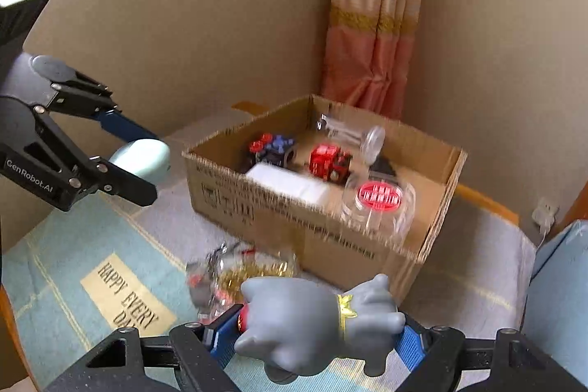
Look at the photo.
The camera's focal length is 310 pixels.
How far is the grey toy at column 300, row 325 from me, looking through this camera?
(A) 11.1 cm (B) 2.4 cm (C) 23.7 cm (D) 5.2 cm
(A)
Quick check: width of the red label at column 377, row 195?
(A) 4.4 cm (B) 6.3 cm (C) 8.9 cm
(A)
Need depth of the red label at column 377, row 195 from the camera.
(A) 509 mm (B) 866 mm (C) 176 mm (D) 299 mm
(D)
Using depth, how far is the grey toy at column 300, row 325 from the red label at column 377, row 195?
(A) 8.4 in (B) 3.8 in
(A)
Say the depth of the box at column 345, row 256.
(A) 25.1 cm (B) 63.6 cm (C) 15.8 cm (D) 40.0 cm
(A)
